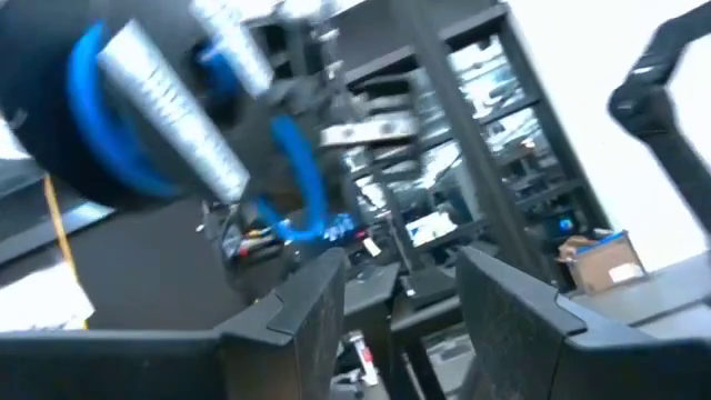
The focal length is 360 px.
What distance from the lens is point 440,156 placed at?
3.353 m

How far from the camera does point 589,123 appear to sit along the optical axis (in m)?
2.742

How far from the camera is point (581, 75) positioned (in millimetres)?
2651

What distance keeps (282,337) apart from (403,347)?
898mm

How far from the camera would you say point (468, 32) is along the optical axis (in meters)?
3.113

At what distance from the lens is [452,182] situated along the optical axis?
3.318 meters

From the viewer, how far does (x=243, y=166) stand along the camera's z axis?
0.538 ft

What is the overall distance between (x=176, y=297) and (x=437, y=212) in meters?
2.265

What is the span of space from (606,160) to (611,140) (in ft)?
0.542

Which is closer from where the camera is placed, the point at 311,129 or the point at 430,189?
the point at 311,129

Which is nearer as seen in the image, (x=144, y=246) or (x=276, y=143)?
(x=276, y=143)

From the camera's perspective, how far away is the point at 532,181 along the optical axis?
330.5cm

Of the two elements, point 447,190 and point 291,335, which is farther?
point 447,190

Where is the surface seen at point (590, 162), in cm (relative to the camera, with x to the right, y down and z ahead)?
(184.9, -32.4, 284.2)

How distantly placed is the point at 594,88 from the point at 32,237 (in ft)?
14.913

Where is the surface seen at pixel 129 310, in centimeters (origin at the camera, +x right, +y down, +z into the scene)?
(-177.1, 82.8, 274.9)

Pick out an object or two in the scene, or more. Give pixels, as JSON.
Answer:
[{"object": "blue cable", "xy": [312, 187]}]

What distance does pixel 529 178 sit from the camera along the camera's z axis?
3.323 meters
